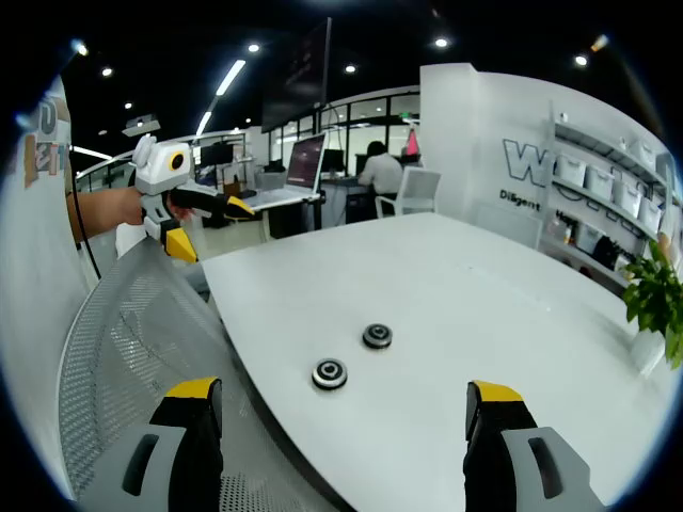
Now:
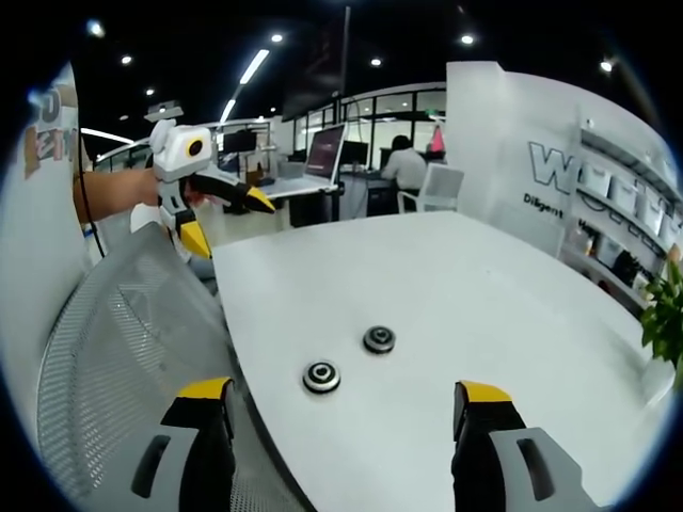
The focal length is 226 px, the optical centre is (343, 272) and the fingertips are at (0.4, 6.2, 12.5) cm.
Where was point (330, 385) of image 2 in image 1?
[338, 381]
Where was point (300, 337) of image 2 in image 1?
[302, 339]
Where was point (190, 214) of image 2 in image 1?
[175, 223]
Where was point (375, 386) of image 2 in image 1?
[379, 379]
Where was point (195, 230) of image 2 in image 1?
[181, 236]
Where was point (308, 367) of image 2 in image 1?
[316, 366]
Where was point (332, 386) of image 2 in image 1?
[340, 382]
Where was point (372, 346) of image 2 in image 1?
[372, 342]
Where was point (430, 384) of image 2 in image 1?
[430, 375]
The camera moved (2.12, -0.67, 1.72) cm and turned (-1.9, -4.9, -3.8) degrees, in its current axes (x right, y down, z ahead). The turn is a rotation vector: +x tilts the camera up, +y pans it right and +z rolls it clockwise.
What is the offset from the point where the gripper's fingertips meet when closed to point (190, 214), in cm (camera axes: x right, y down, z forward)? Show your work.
Same point in image 1: (175, 223)
Lens distortion: too large to triangulate
Estimated depth ≈ 22.6 cm
Right of the camera ≈ -18.9 cm
Down from the camera ≈ -7.1 cm
From the fingertips = (right, down, depth) - fingertips = (-18.9, -7.1, 22.6) - (0.4, 6.2, 12.5) = (-19.3, -13.3, 10.1) cm
If I closed now, would that point be between the fingertips? no
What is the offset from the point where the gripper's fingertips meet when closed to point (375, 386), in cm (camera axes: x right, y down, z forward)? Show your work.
Same point in image 1: (379, 379)
Lens distortion: small
With the camera's turn undone = (379, 379) rotated by (1.9, 4.9, 3.8) degrees = (391, 374)
Shift in x = 391 - 375 = 16 px
Pixels from centre = 391 - 343 = 48 px
Depth = (focal length × move right - pixels from centre × move ahead) / shift = (226 × 2.12 - 48 × 1.72) / 16 = (479.12 - 82.56) / 16 = 396.56 / 16 = 24.8 cm
Right of the camera ≈ 3.8 cm
Down from the camera ≈ 13.9 cm
From the fingertips = (right, down, depth) - fingertips = (3.8, 13.9, 24.8) - (0.4, 6.2, 12.5) = (3.4, 7.7, 12.3) cm
If I closed now, would that point be between the fingertips? no
